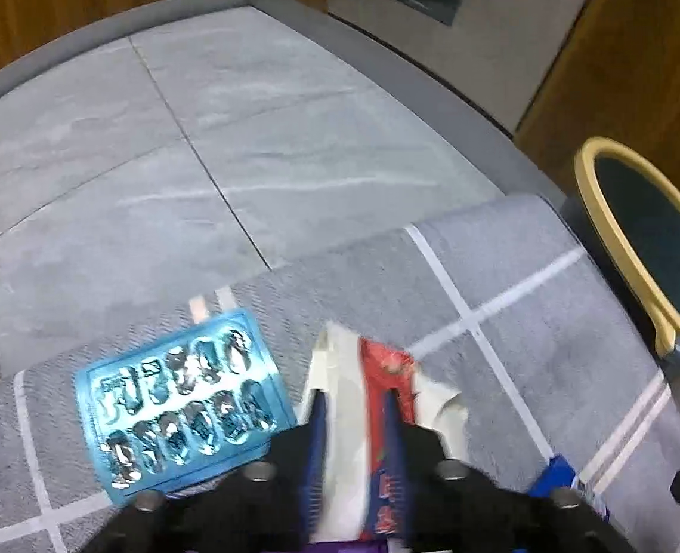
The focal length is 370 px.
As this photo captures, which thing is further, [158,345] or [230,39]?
[230,39]

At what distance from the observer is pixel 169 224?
48.4 centimetres

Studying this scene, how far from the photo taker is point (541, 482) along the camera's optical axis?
13.5cm

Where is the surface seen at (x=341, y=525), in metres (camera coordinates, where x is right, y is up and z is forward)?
(0.000, -0.074, 0.092)

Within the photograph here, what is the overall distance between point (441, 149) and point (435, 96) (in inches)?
4.43

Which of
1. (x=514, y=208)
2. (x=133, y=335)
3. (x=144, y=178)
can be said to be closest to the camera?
(x=133, y=335)

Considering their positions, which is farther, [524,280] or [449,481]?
[524,280]

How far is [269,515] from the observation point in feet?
0.208

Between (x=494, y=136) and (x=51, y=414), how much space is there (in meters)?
0.689

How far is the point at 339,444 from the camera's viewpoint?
0.108m

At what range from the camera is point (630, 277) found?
0.204 meters

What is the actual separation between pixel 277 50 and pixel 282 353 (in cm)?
91.9

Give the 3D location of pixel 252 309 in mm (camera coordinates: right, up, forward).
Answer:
(-43, -16, 179)

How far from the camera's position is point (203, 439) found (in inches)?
5.38

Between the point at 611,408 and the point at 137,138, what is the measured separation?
2.514 ft

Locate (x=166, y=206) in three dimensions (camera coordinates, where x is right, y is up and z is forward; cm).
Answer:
(-25.8, 10.9, 50.0)

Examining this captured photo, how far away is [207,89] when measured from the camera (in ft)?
2.250

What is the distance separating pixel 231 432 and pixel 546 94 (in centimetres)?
58.9

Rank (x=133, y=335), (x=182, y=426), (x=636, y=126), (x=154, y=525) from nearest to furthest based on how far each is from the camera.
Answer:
1. (x=154, y=525)
2. (x=182, y=426)
3. (x=133, y=335)
4. (x=636, y=126)

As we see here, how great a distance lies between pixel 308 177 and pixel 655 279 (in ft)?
1.748

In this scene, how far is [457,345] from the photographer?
0.185m

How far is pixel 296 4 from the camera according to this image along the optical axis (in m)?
0.848

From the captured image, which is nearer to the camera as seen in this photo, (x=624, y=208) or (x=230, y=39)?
(x=624, y=208)
